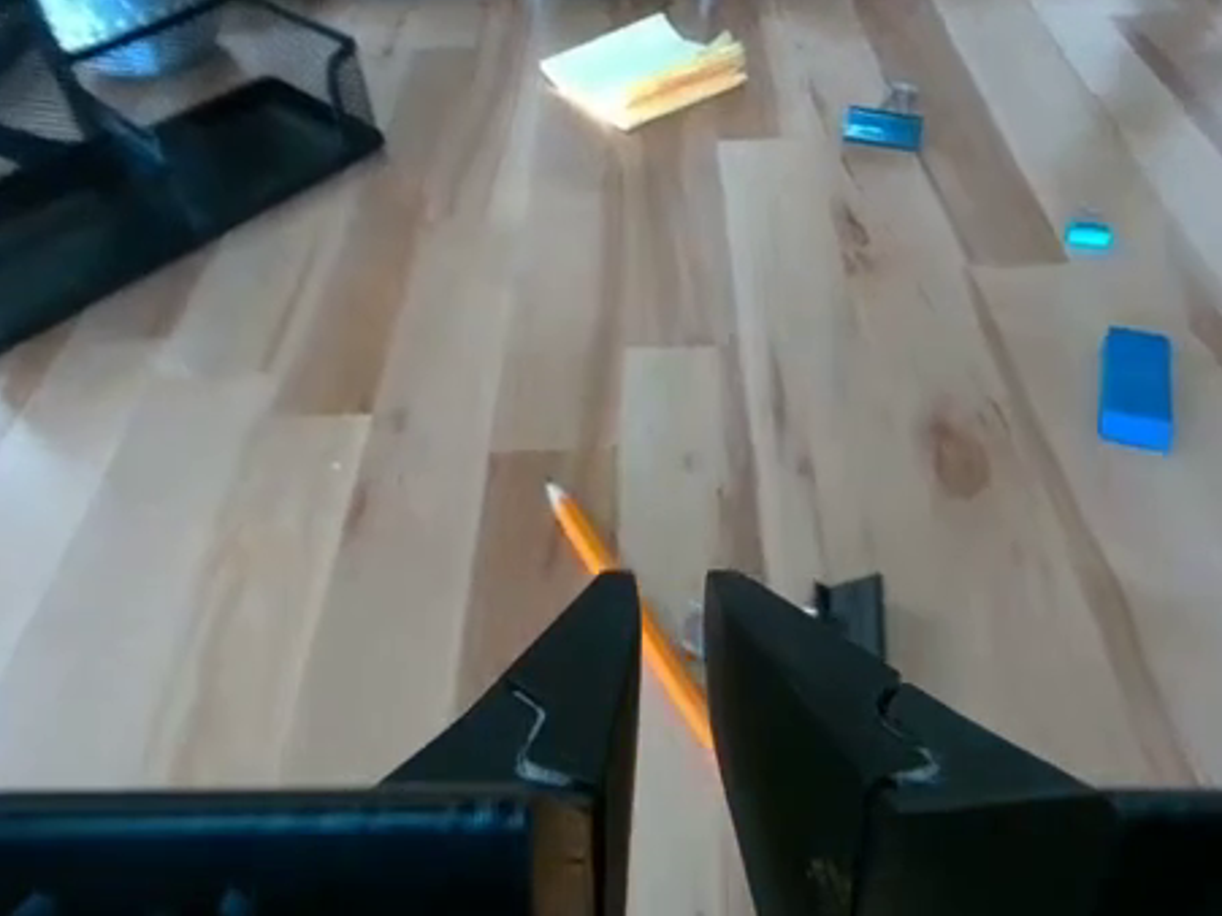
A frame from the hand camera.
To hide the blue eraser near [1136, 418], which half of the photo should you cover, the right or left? Right
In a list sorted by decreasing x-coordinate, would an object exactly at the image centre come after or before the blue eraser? After
